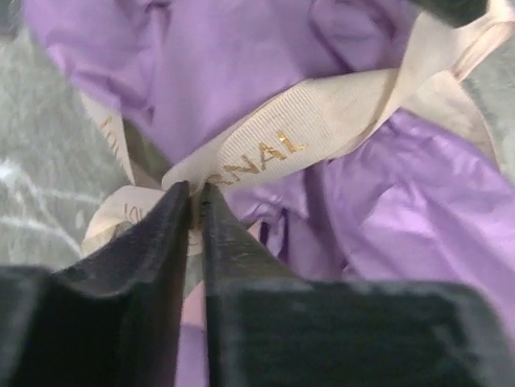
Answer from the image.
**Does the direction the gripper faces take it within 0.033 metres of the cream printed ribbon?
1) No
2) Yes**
1

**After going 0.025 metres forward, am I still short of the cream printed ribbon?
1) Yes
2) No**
2

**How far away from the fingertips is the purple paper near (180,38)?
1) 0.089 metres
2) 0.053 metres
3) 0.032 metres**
2

